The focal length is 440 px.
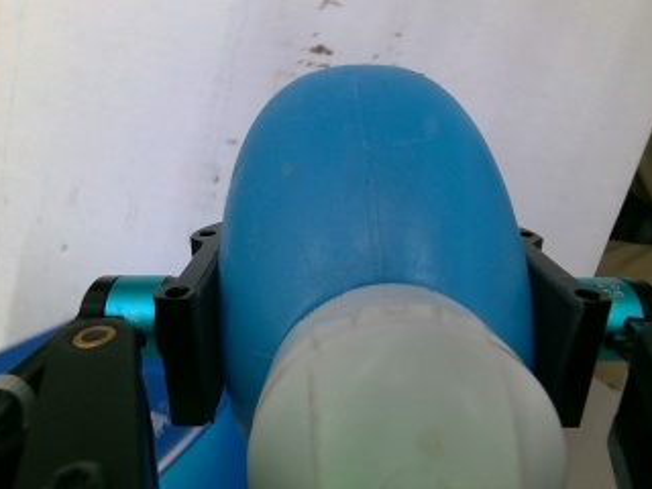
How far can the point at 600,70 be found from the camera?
0.994 ft

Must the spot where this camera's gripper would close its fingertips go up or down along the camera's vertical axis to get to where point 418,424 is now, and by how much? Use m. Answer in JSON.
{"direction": "down", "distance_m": 0.019}

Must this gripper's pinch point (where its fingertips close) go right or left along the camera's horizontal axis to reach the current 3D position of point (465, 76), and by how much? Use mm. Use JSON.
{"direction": "right", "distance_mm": 90}

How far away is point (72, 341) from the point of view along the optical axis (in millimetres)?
71

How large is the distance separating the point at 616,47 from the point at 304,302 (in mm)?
333

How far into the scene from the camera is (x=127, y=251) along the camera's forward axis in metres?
0.37

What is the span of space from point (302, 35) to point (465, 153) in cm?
27.5

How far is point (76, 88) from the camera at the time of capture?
35.2 centimetres

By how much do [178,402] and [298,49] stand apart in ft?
0.98

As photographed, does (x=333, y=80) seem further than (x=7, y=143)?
No

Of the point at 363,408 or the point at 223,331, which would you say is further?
the point at 223,331

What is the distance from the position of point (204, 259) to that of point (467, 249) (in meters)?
0.05

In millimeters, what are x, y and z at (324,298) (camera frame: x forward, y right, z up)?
(76, 0, -9)

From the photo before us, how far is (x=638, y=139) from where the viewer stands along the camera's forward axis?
30.7cm

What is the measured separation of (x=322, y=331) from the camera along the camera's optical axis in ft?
0.20

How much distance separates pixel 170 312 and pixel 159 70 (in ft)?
1.04

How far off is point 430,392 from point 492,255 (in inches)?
1.56

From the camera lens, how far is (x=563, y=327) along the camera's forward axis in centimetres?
8.0

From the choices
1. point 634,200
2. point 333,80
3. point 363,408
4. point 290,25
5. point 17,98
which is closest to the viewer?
point 363,408

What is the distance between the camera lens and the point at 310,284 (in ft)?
0.26

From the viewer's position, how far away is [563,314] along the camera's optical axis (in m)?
0.08

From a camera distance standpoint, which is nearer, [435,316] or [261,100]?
[435,316]

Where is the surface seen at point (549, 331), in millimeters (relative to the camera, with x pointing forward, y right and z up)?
(84, 43, -17)

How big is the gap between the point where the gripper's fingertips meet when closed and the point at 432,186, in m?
0.03

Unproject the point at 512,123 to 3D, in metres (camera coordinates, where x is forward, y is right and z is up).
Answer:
(0.316, 0.133, 0.087)

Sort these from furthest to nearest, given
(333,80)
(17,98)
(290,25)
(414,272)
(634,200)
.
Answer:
1. (634,200)
2. (17,98)
3. (290,25)
4. (333,80)
5. (414,272)

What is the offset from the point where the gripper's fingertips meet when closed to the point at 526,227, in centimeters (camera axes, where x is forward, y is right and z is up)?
(21.5, 13.9, 1.5)
